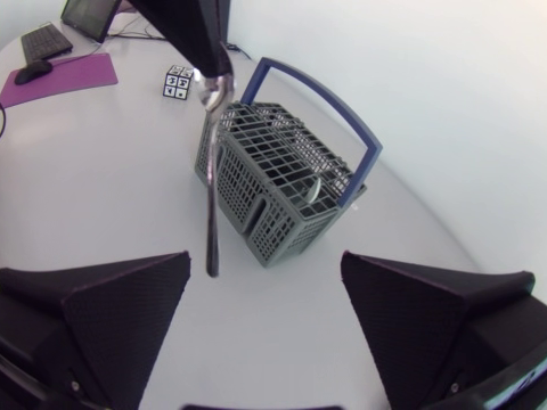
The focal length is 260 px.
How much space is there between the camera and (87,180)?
321 mm

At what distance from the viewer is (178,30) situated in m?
0.100

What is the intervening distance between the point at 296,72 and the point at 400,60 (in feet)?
1.590

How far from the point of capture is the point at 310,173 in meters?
0.325

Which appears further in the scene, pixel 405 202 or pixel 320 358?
pixel 405 202

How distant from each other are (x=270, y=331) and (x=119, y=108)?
0.507 metres

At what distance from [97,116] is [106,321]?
51.9cm

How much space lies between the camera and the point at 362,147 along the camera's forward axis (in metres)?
0.731

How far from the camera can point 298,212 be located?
270mm

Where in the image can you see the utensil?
(212,195)

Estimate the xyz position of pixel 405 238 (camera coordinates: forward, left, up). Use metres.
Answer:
(0.520, -0.291, -0.077)

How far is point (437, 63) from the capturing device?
0.503 meters

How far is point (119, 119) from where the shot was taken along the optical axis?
0.431m

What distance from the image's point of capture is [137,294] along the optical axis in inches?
2.58

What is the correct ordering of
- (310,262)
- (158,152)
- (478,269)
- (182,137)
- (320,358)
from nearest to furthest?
(320,358) < (310,262) < (158,152) < (182,137) < (478,269)

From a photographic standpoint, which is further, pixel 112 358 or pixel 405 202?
pixel 405 202

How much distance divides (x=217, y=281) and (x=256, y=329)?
0.078m

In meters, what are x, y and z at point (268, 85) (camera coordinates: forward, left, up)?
(0.776, 0.016, 0.384)
